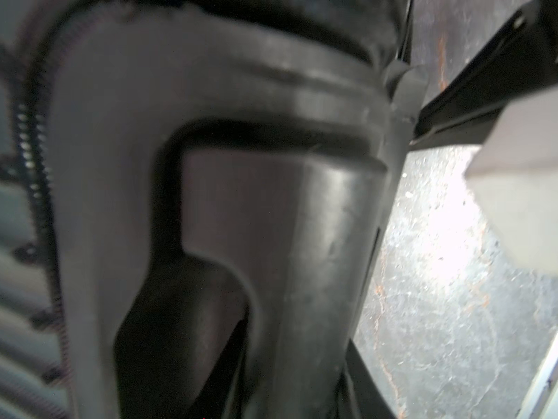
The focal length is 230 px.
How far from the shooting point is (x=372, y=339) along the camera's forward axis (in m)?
0.277

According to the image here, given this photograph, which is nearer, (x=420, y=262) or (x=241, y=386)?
(x=241, y=386)

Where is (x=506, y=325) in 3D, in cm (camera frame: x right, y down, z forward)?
(23.3, 11.1, 23.6)

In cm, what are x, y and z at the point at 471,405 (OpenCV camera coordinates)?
(22.0, 20.9, 26.5)

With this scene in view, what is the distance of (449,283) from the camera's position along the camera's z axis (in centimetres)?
24.0

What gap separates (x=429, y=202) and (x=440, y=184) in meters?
0.019

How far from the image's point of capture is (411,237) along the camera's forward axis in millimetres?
239

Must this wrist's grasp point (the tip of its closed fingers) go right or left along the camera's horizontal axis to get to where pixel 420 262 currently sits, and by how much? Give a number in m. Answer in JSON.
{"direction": "right", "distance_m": 0.146}

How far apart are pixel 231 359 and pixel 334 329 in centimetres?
3.4

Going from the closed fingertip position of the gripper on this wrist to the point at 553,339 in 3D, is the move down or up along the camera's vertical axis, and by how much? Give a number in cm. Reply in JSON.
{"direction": "down", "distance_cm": 7.3}

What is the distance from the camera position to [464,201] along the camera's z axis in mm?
219

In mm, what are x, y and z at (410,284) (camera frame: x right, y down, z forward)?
(142, 75, 251)

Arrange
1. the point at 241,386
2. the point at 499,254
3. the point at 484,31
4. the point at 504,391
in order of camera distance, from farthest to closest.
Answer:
the point at 504,391 → the point at 499,254 → the point at 484,31 → the point at 241,386

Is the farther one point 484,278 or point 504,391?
point 504,391

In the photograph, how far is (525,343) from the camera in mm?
236

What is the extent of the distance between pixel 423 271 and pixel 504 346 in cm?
11.1

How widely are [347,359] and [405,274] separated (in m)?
0.213

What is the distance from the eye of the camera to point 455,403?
27.0 cm

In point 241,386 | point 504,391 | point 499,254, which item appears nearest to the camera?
point 241,386

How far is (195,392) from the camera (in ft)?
0.330

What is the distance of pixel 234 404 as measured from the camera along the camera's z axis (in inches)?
2.75

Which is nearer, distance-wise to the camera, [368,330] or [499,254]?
[499,254]

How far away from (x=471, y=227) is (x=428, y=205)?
4.4cm

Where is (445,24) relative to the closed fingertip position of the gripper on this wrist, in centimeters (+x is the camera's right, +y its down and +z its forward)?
(13.8, -19.4, 9.4)

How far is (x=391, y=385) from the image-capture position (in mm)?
285

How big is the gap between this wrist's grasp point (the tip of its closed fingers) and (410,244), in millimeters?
198

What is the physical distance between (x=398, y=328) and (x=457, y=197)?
0.149 meters
